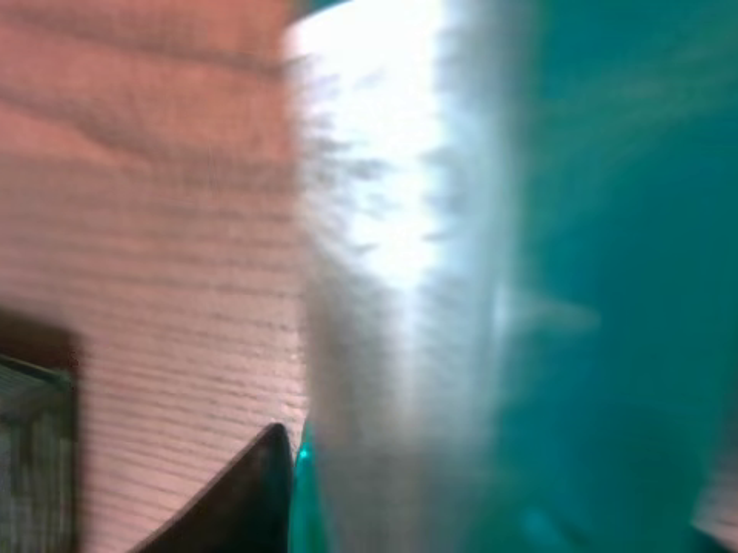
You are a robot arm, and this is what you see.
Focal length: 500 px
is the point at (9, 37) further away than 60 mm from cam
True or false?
true
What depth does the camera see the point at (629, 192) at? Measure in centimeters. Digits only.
7.9
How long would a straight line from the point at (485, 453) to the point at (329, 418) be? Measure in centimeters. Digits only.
3.3
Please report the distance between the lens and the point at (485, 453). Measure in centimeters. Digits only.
9.8
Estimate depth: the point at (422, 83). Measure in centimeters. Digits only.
8.5
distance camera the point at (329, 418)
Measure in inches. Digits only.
4.3
